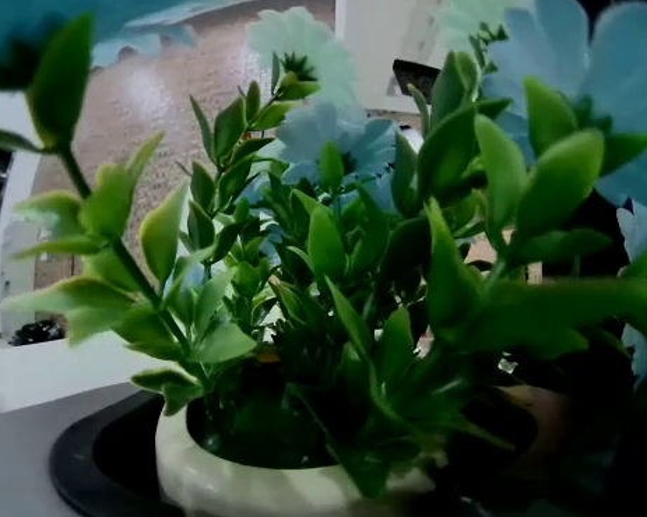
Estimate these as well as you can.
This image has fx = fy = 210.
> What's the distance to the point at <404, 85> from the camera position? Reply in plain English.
The point at <404, 85> sits about 1.8 metres away.
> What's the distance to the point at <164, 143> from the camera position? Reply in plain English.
The point at <164, 143> sits about 1.7 metres away.
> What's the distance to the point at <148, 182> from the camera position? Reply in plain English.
The point at <148, 182> sits about 1.7 metres away.
